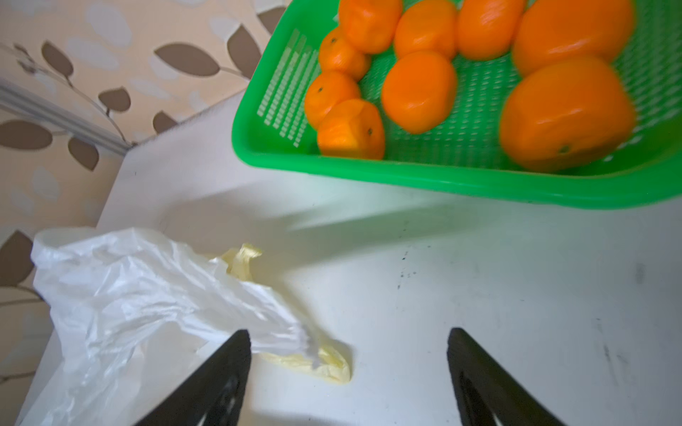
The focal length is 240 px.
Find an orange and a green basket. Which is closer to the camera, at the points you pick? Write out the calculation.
Orange: at (569, 116), depth ≈ 15.6 cm
Green basket: at (453, 158), depth ≈ 24.9 cm
Depths: 15.6 < 24.9
Closer: orange
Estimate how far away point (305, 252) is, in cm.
29.7
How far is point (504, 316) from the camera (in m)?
0.189
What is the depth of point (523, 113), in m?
0.171
